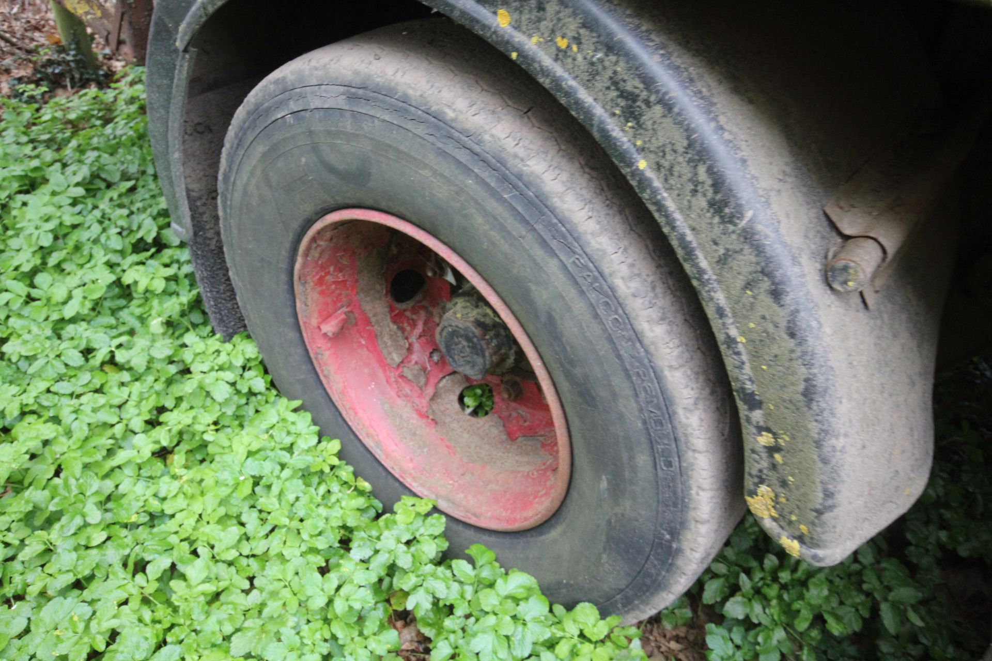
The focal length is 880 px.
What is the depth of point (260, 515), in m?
1.536
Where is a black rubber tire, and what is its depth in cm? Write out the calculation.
Location: (543, 267)
Edge pixels: (310, 53), (716, 549)
Size in pixels = √((716 - 310)² + (549 - 53)²) = 641 px
Physical size ≈ 83.0 cm
Distance = focal length × physical size / size in pixels = 880 × 83.0 / 641 = 113.9 cm
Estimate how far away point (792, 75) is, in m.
0.968
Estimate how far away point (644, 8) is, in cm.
92.1
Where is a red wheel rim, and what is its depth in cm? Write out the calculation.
Location: (420, 376)
Edge pixels: (315, 224), (539, 521)
Size in pixels = √((539 - 315)² + (521 - 224)²) = 372 px
Physical size ≈ 66.1 cm
Distance = focal length × physical size / size in pixels = 880 × 66.1 / 372 = 156.4 cm
